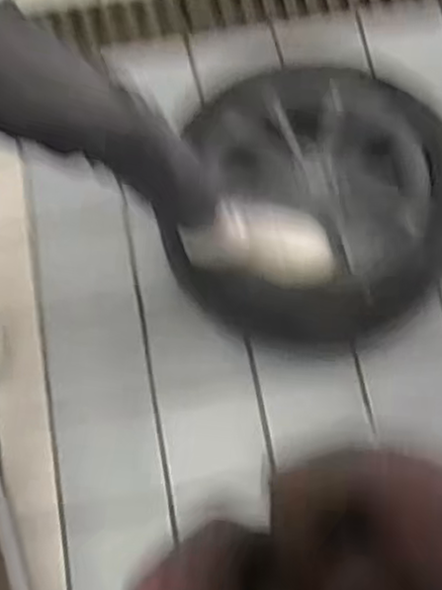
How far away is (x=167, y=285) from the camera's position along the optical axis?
5.061ft

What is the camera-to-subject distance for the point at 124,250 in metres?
1.571

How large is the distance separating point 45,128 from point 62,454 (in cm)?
76.4

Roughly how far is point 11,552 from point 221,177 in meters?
0.805

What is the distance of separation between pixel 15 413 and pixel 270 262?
0.596m

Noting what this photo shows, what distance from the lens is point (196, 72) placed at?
1.756m

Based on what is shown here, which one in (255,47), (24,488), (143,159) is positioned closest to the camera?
(143,159)

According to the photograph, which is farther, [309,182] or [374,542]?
[309,182]

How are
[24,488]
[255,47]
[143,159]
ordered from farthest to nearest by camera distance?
1. [255,47]
2. [24,488]
3. [143,159]

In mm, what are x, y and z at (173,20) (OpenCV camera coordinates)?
(-113, -649, 1772)

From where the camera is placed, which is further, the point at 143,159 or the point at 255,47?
the point at 255,47

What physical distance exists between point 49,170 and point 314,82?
0.585 meters

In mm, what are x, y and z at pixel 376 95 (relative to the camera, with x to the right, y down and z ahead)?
(304, -389, 1461)

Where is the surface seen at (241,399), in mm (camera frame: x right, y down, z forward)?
(41, 210, 1472)

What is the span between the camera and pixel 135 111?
34.62 inches

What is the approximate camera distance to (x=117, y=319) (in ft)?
4.997

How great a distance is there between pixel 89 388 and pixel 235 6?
0.979 m

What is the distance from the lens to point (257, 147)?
4.704ft

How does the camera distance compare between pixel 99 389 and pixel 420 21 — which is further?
pixel 420 21

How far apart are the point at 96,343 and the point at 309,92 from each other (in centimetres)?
66.7

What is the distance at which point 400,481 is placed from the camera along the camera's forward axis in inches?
11.48

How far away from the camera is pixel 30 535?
4.471 ft

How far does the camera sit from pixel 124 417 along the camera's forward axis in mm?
1453
